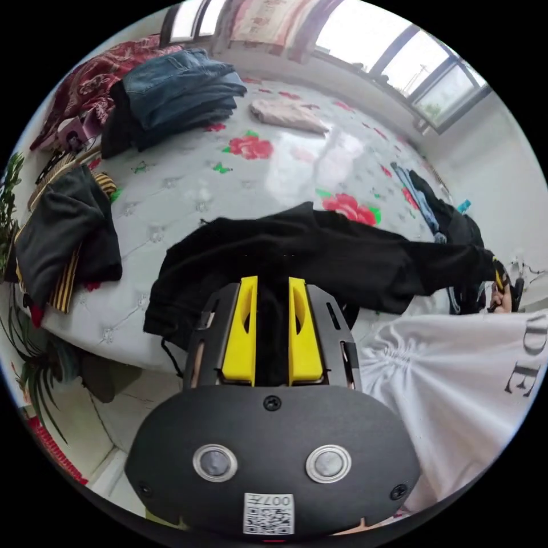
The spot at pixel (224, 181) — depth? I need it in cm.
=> 35cm.
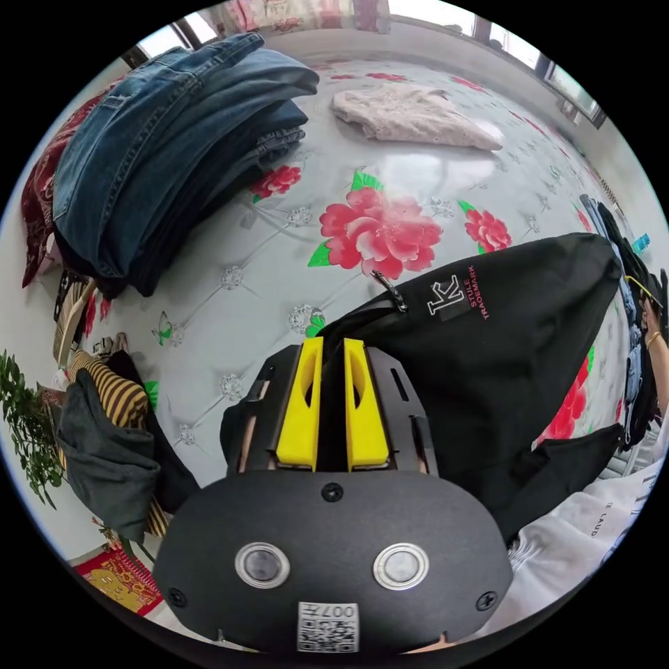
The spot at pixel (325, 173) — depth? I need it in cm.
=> 23cm.
